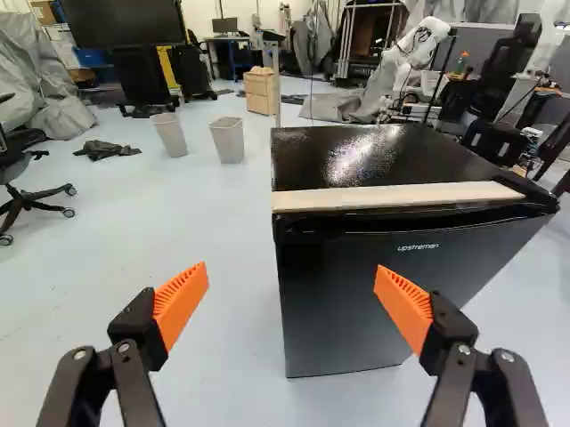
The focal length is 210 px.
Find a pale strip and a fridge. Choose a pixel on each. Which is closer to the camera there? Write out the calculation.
Pale strip: pixel (401, 195), depth: about 35.5 cm
Fridge: pixel (356, 294), depth: about 44.1 cm
Compare the depths: 35.5 < 44.1
Closer: pale strip
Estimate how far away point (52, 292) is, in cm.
109.3
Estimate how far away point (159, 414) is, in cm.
7.8
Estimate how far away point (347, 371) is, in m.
0.827
